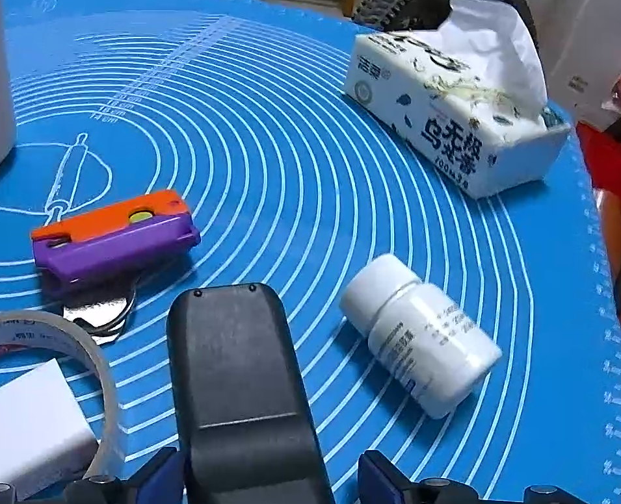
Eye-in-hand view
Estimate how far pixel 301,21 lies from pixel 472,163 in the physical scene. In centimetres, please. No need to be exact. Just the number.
28
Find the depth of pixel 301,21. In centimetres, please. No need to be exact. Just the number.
46
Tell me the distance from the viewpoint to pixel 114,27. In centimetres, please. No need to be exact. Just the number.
41
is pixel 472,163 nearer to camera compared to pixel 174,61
yes
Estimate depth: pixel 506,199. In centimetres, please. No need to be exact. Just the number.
30
